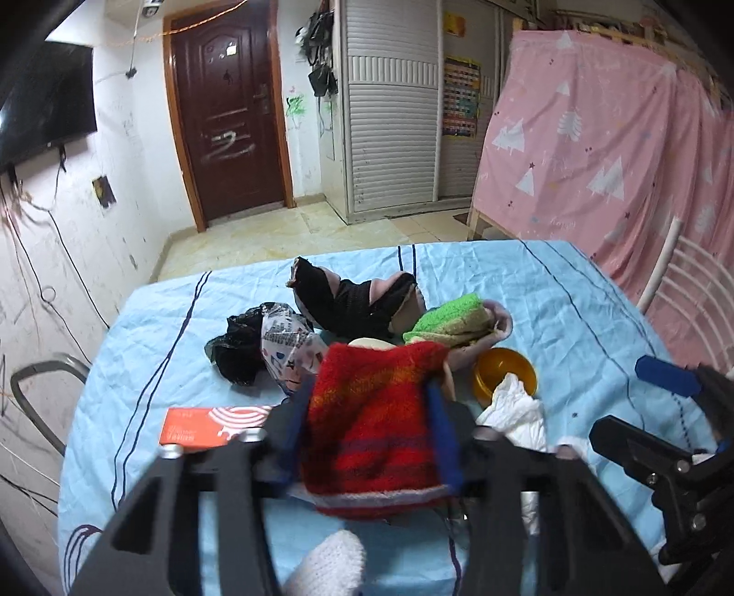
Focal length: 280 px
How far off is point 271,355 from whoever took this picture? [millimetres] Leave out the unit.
125
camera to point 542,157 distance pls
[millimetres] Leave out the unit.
1075
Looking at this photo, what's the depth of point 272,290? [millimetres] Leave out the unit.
244
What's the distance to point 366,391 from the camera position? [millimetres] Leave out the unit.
99
